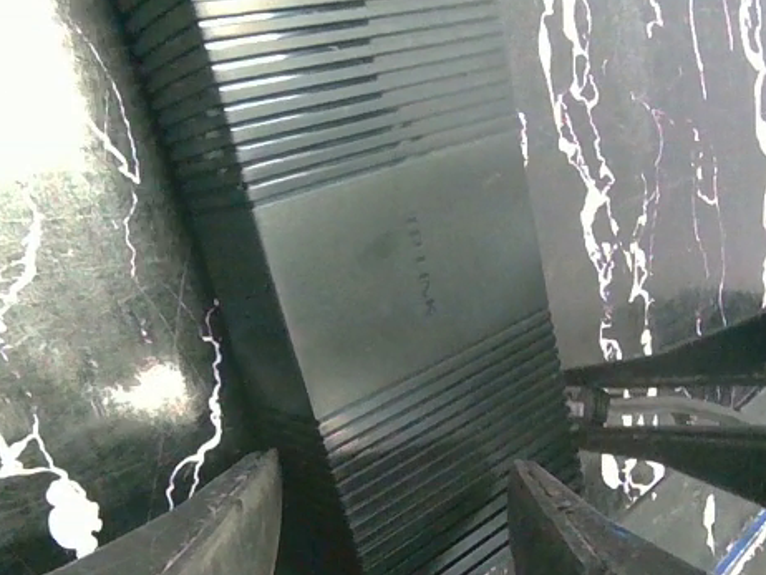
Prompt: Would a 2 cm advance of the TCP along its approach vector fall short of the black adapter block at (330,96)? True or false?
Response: True.

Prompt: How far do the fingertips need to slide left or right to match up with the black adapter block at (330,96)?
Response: Left 1.0 cm.

